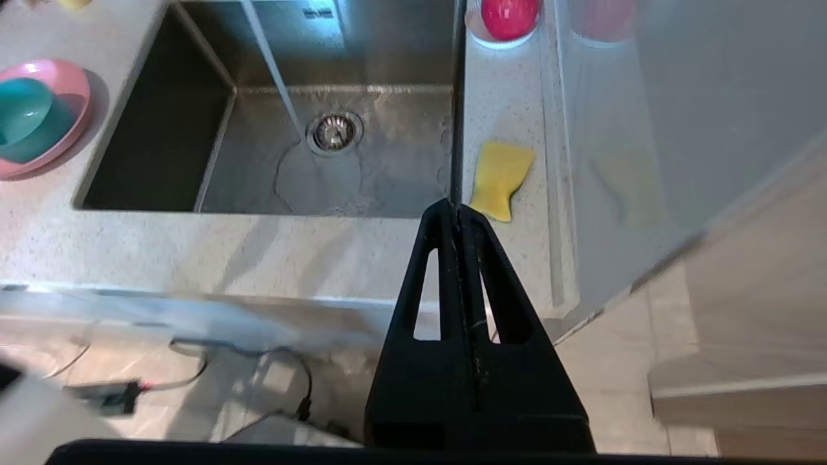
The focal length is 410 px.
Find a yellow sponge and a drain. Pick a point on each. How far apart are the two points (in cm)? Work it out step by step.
Yellow sponge: pixel (504, 162), depth: about 49.7 cm
Drain: pixel (334, 130), depth: about 81.5 cm
Difference in the image plane: about 29.4 cm
Depth difference = 81.5 - 49.7 = 31.8 cm
Distance = sqrt(difference in the image plane^2 + depth difference^2) = sqrt(29.4^2 + 31.8^2) = 43.3 cm
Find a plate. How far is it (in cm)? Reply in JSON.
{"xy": [59, 73], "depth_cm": 59.5}
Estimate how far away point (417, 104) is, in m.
0.823
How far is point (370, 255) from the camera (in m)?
0.473
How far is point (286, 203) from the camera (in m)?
0.758
